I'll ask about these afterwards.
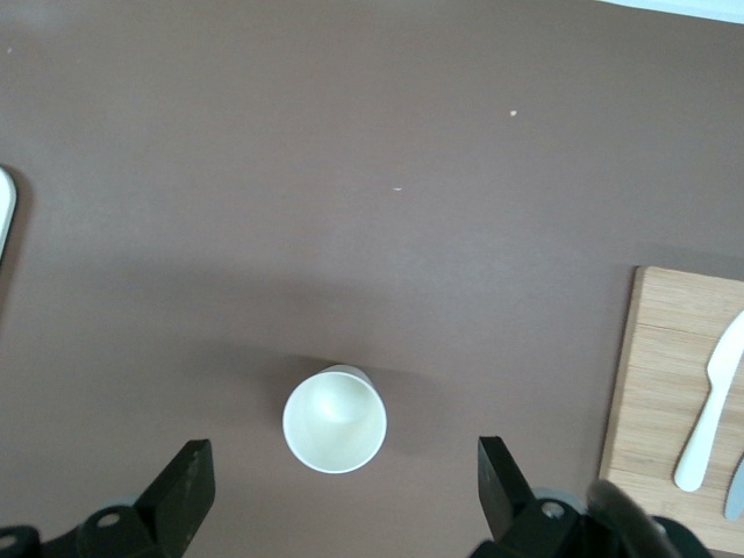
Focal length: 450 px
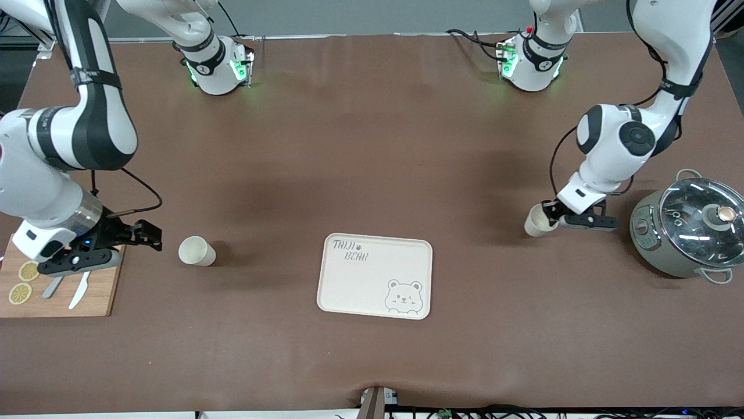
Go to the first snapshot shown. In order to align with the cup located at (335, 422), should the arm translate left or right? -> left
